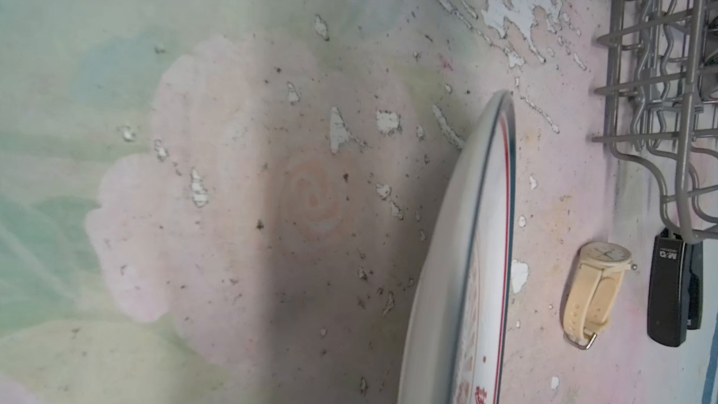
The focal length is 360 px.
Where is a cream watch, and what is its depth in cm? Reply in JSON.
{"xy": [604, 258], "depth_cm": 25.3}
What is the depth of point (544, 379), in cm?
26.5
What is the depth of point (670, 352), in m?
0.416
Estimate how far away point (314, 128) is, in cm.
14.0
